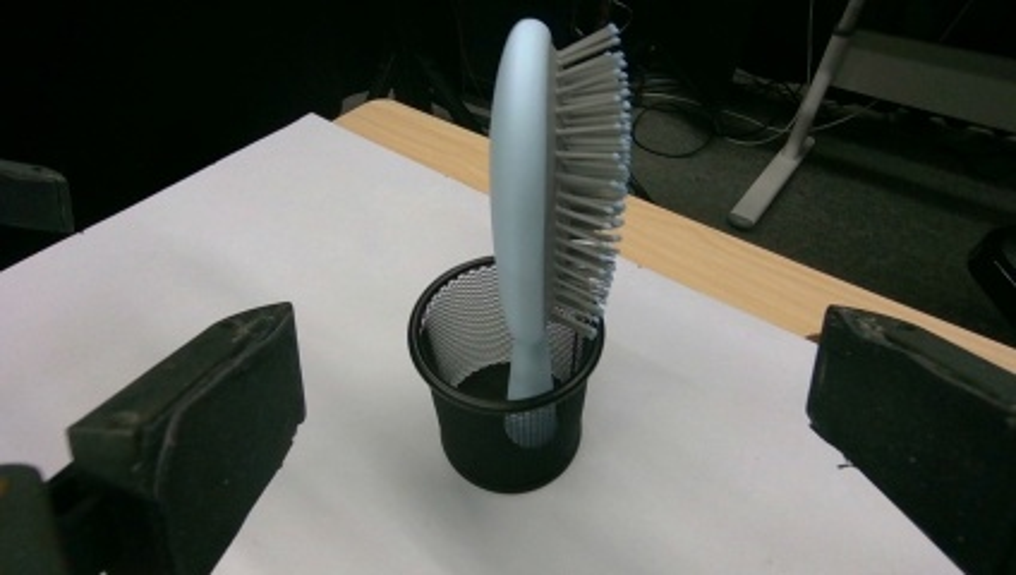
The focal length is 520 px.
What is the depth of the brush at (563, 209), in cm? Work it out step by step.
Real span ≈ 3.8 cm
Opposite edges: (492, 209), (621, 209)
Span in the image = 621 − 492 = 129 px
Distance from the camera = focal length × real span / span in the image = 520 × 3.8 / 129 = 15.3 cm
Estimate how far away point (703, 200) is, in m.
1.459
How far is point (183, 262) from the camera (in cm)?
41.4
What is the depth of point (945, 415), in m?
0.065
